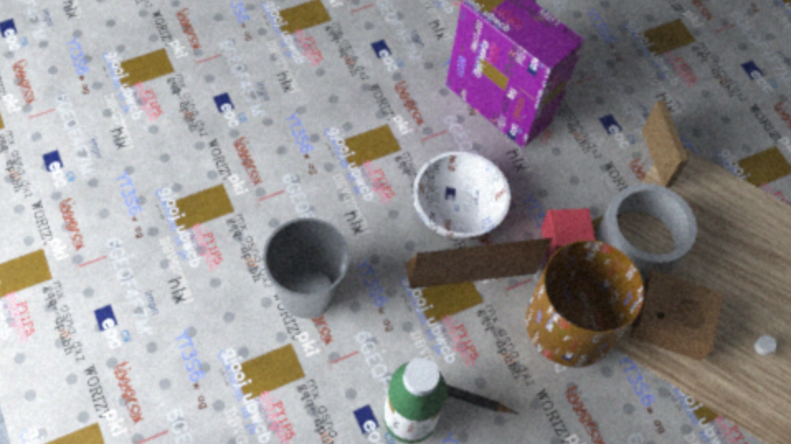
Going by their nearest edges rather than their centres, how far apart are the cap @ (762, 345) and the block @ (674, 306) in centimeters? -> 5.0
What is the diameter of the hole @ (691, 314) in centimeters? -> 3.1
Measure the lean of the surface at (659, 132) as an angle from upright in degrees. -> 1
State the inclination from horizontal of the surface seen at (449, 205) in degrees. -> 0
